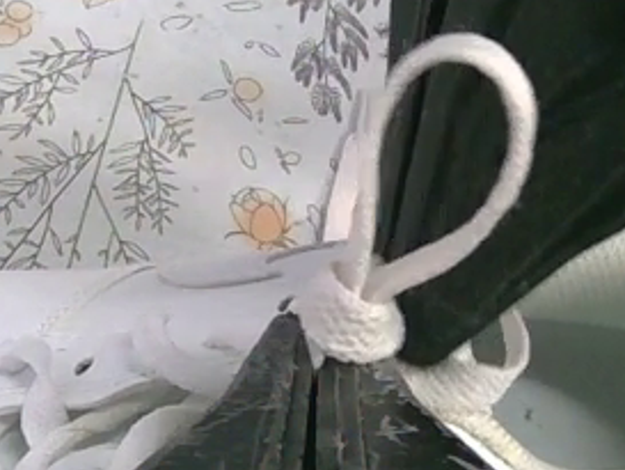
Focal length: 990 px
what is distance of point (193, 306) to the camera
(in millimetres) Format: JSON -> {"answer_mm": 189}
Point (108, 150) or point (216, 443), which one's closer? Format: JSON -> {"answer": "point (216, 443)"}
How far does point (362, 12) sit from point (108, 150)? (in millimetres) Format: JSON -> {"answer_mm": 108}
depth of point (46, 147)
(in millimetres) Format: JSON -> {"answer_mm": 293}
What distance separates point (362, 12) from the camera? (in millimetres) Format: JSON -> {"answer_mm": 347}
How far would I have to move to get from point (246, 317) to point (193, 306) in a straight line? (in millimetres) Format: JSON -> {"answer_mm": 14}
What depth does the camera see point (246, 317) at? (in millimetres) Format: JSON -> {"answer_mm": 180}
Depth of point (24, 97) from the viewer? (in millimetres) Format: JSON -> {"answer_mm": 299}
